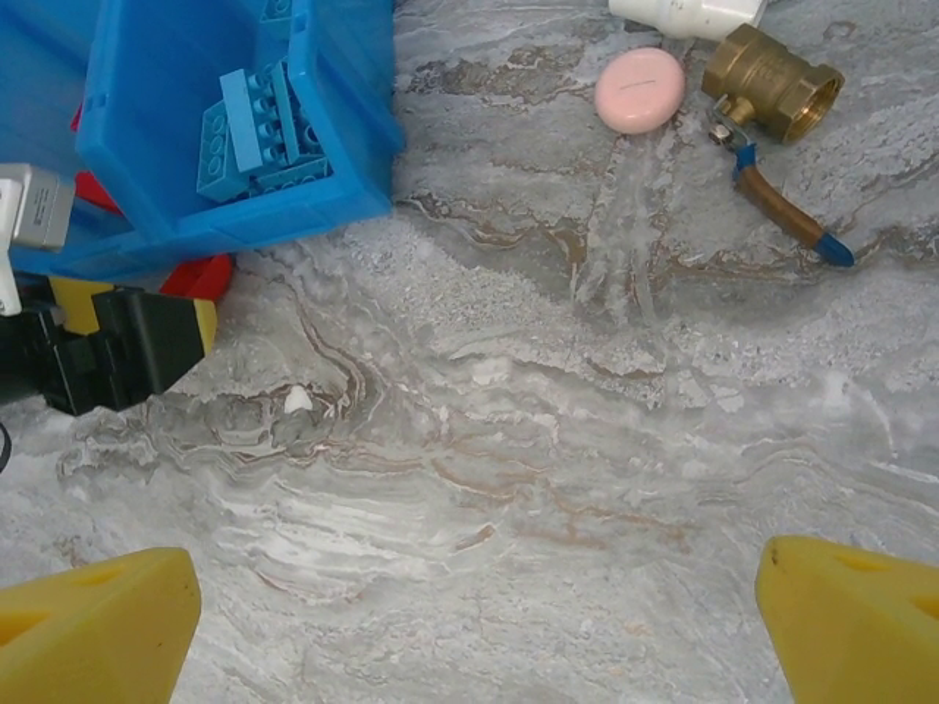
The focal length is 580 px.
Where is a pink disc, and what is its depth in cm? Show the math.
Location: (640, 88)
Opposite edges: (596, 91), (684, 91)
Apparent size = 684 − 596 = 88 px
Real size ≈ 4.8 cm
Distance from the camera = focal length × real size ÷ apparent size = 580 × 4.8 ÷ 88 = 31.6 cm
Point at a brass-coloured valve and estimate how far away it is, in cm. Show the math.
Location: (768, 87)
Opposite edges: (712, 58), (823, 116)
Apparent size = √((823 − 712)² + (116 − 58)²) = 125 px
Real size ≈ 6.4 cm
Distance from the camera = focal length × real size ÷ apparent size = 580 × 6.4 ÷ 125 = 29.7 cm
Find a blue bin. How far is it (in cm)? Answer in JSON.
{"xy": [157, 55], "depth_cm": 37.2}
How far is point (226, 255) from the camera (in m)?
0.41
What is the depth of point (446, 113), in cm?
38.4
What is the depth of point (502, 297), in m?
0.34
